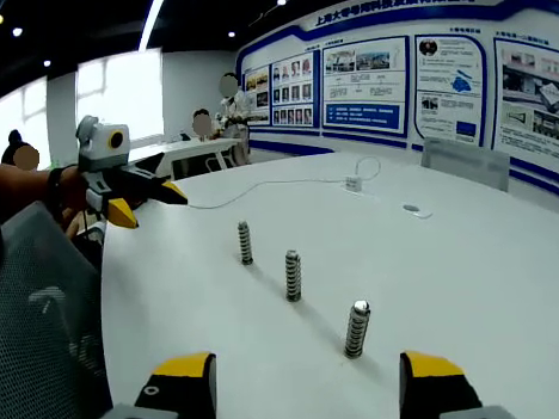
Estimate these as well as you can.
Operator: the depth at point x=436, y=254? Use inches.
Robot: 13 in
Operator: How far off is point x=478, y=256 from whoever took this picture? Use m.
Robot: 0.31 m
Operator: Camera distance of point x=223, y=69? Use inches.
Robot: 173 in
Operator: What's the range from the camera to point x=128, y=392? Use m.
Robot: 0.15 m
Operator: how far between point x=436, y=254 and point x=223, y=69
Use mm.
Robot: 5160 mm
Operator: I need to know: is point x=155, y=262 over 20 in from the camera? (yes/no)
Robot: No
